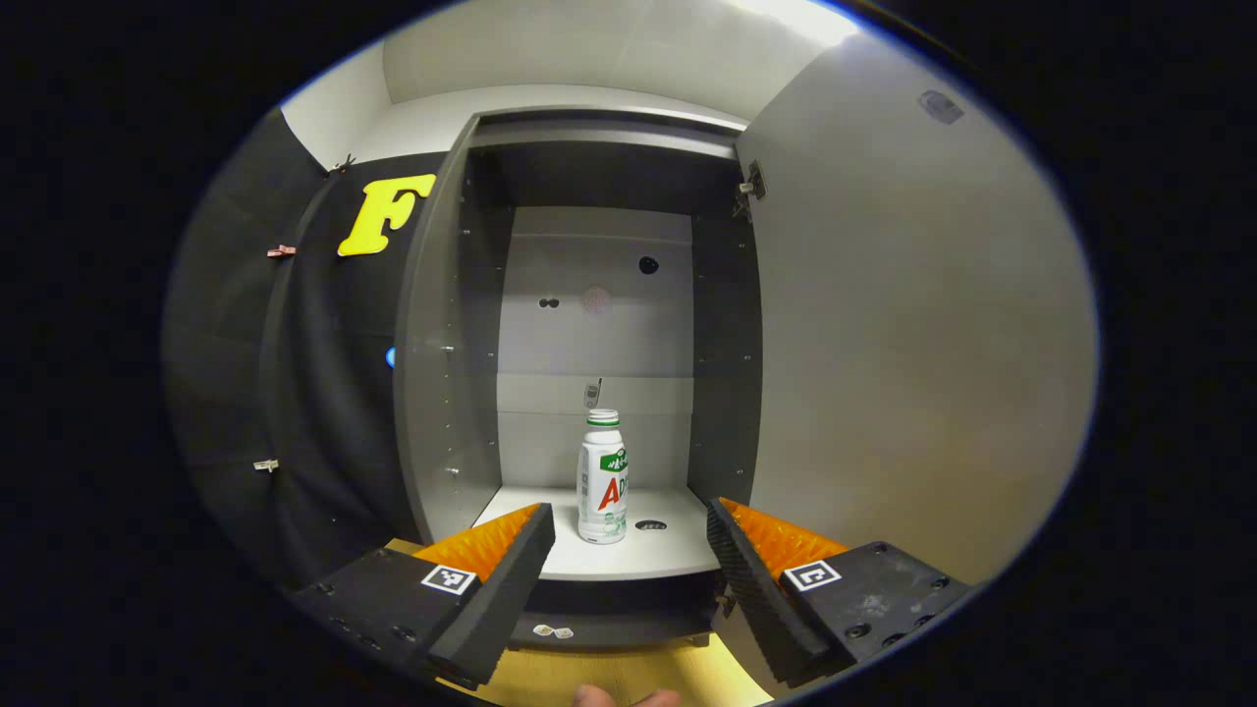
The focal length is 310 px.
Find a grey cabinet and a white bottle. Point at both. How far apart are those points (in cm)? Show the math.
Grey cabinet: pixel (447, 344), depth: about 32.8 cm
White bottle: pixel (601, 477), depth: about 35.5 cm
Difference in the image plane: about 25.7 cm
Depth difference = 35.5 - 32.8 = 2.7 cm
Distance = sqrt(difference in the image plane^2 + depth difference^2) = sqrt(25.7^2 + 2.7^2) = 25.8 cm
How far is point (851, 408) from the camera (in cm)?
18.2
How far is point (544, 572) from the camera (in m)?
0.267
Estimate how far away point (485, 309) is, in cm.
45.9
